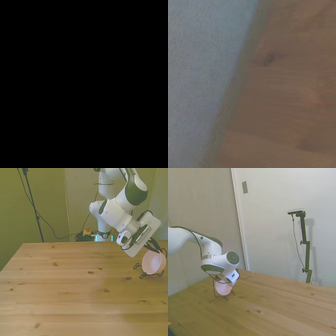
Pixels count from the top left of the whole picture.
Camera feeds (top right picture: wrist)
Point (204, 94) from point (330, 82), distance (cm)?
The distance is about 25.6 centimeters.
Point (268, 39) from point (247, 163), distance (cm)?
The distance is about 17.8 centimeters.
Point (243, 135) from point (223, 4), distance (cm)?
The distance is about 23.7 centimeters.
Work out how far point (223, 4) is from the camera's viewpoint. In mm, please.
Close to 590 millimeters.
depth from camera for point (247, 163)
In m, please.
0.434 meters.
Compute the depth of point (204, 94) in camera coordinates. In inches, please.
It's 22.5 inches away.
